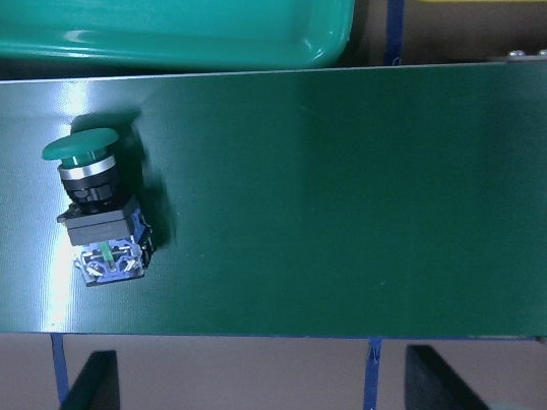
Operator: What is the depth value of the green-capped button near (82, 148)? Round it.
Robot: 23 centimeters
